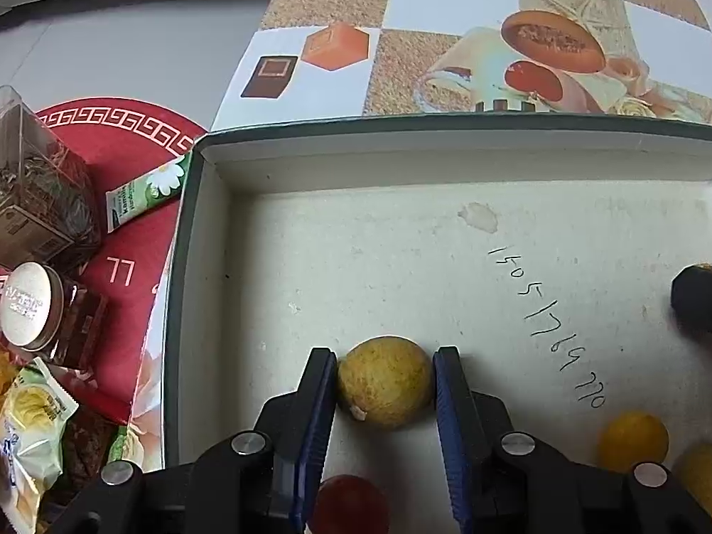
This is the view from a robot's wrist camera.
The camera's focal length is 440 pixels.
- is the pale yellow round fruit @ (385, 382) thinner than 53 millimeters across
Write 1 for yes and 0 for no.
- 1
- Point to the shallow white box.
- (474, 132)
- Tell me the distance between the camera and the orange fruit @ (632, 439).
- about 105 millimeters
